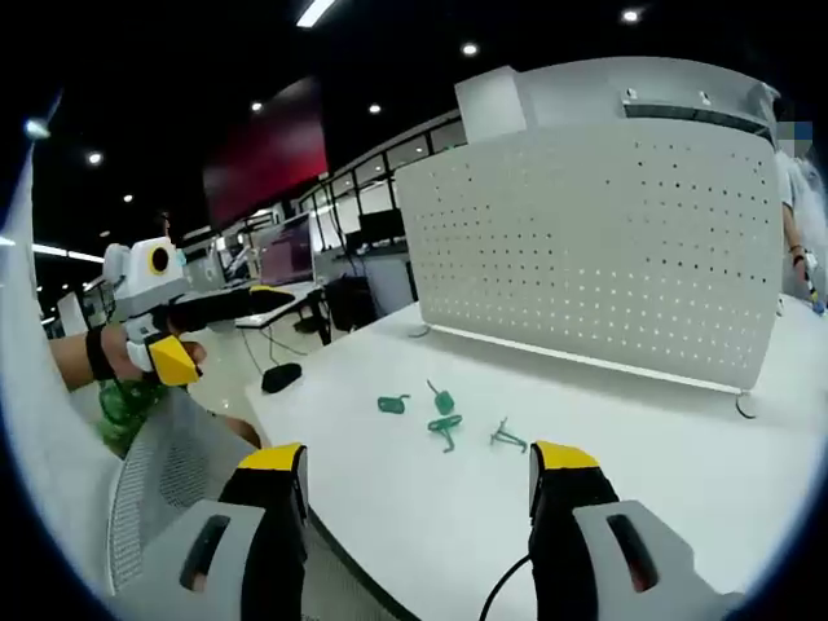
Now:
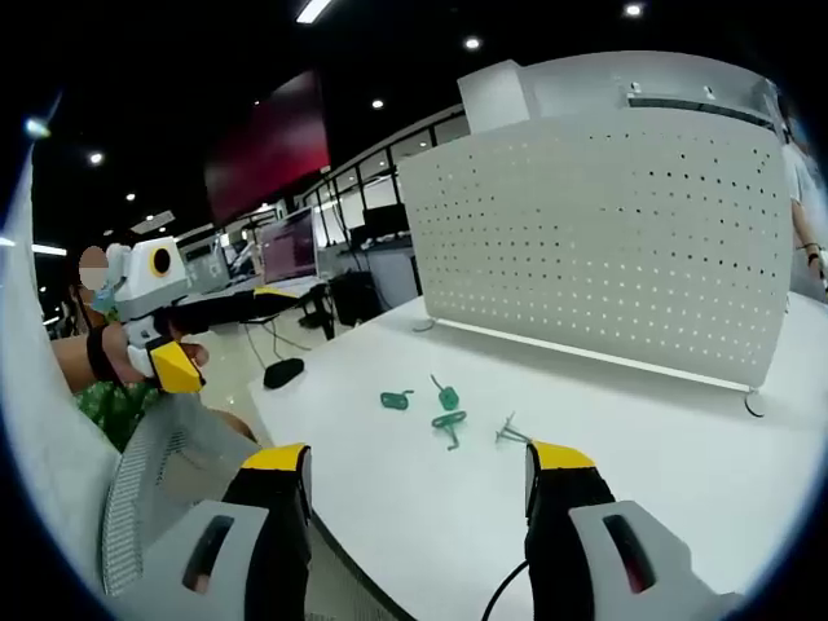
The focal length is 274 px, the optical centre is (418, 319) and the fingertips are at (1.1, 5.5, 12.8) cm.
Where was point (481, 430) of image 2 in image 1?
[477, 433]
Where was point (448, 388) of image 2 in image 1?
[443, 393]
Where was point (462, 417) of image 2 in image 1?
[458, 420]
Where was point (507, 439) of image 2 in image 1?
[501, 442]
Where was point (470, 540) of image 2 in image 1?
[466, 540]
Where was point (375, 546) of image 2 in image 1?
[374, 546]
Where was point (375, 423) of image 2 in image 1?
[372, 427]
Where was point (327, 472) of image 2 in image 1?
[326, 475]
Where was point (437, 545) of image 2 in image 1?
[435, 545]
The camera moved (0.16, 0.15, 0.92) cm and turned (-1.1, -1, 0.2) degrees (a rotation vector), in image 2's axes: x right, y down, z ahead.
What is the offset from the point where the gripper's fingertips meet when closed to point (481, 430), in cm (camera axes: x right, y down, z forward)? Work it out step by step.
In image 1: (477, 433)
Lens distortion: small
Corrected for the turn = (477, 433) rotated by (1.1, 1, -0.2) degrees = (482, 427)
Shift in y = 427 - 430 = -3 px, too small to triangulate
Estimated depth ≈ 30.7 cm
Right of the camera ≈ 7.7 cm
Down from the camera ≈ 13.4 cm
Offset = (right, down, depth) - fingertips = (7.7, 13.4, 30.7) - (1.1, 5.5, 12.8) = (6.6, 7.9, 17.9) cm
Is that point where the fingertips would close? no
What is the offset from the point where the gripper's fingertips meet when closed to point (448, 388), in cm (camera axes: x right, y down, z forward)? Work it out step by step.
In image 1: (443, 393)
Lens distortion: small
Corrected for the turn = (443, 393) rotated by (1.1, 1, -0.2) degrees = (448, 387)
Shift in y = 387 - 388 = -1 px, too small to triangulate
Estimated depth ≈ 38.3 cm
Right of the camera ≈ 4.3 cm
Down from the camera ≈ 9.9 cm
Offset = (right, down, depth) - fingertips = (4.3, 9.9, 38.3) - (1.1, 5.5, 12.8) = (3.2, 4.4, 25.5) cm
Is that point where the fingertips would close? no
